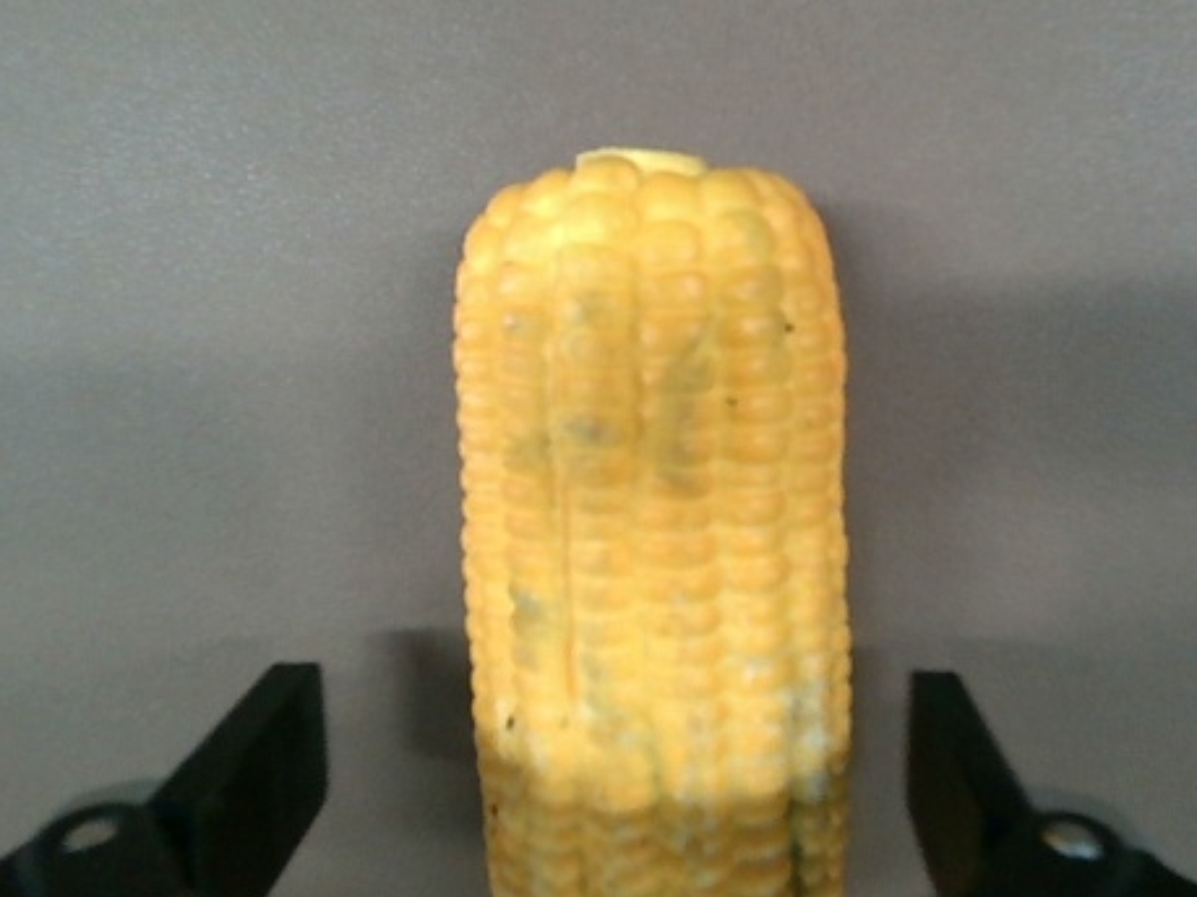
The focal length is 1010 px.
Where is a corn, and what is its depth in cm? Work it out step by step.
Pixel: (648, 324)
Edges: (466, 554), (846, 547)
Size in pixels = sqrt((846 - 466)^2 + (554 - 547)^2) = 380 px
Physical size: about 4.7 cm
Distance = focal length * physical size / size in pixels = 1010 * 4.7 / 380 = 12.5 cm
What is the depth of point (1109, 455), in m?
0.155
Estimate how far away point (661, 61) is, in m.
0.152
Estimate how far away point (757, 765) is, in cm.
11.8
